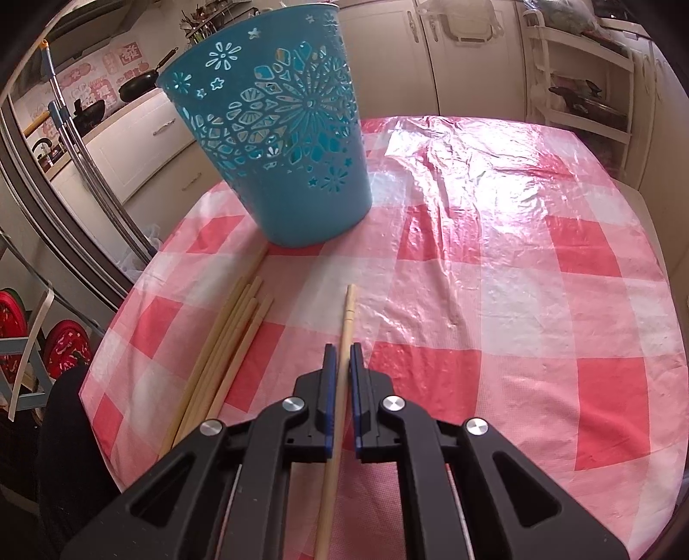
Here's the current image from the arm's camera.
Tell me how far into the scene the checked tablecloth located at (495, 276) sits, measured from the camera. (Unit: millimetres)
134 millimetres
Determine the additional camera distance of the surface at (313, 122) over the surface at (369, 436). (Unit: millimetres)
55 millimetres
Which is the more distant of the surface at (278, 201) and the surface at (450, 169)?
the surface at (450, 169)
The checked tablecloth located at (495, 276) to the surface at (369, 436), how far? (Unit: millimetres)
114 millimetres
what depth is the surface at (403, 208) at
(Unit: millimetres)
191 millimetres
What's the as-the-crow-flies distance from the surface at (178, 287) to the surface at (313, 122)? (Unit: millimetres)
185 millimetres
